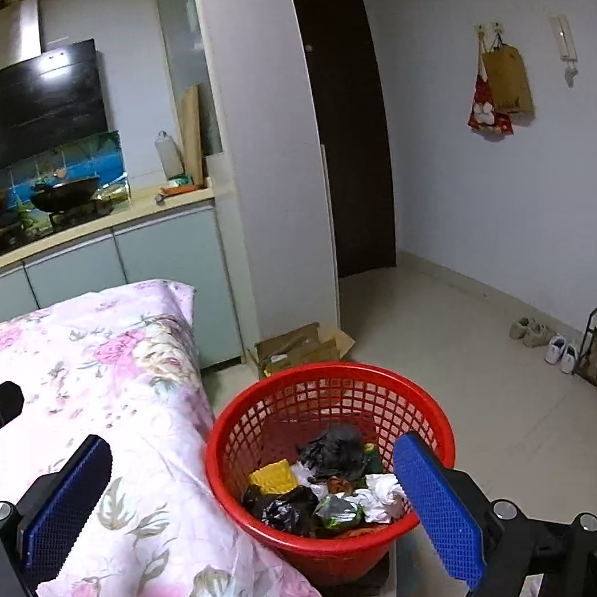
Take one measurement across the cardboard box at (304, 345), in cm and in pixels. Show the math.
Actual span: about 35.3 cm
Endpoints: (250, 358), (348, 336)
Apparent span = sqrt((348 - 250)^2 + (358 - 336)^2) = 100 px
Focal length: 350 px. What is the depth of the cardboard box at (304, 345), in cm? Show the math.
Depth = focal length * actual span / apparent span = 350 * 35.3 / 100 = 123.5 cm
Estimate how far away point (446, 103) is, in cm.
137.9
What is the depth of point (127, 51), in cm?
121.2
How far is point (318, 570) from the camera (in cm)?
23.7
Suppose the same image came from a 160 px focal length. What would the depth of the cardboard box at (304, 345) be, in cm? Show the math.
Depth = focal length * actual span / apparent span = 160 * 35.3 / 100 = 56.5 cm
